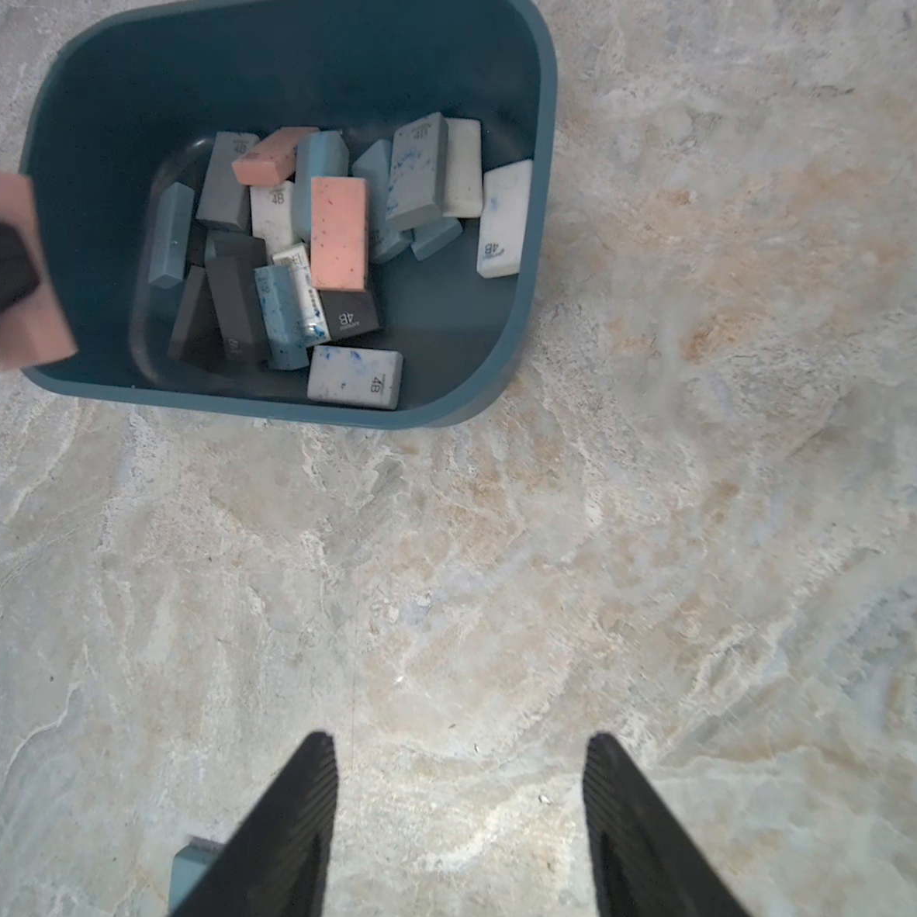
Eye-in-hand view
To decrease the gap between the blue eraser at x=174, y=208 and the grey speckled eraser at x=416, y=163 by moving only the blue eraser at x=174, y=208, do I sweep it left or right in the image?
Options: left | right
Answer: right
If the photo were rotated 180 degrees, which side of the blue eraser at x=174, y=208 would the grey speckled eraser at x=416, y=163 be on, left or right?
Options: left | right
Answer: left
